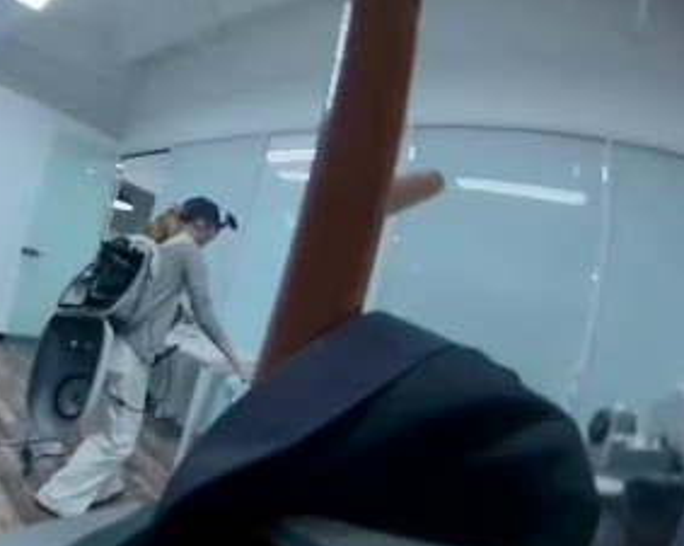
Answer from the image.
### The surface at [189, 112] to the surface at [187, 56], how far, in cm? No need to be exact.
86 centimeters

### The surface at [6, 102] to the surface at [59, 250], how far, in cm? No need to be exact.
166 centimeters

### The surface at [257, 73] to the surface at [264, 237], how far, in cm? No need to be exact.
162 centimeters

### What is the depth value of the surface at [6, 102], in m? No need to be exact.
2.43 meters

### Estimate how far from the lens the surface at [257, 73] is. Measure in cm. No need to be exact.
314 centimeters

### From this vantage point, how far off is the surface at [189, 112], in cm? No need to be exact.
338 centimeters

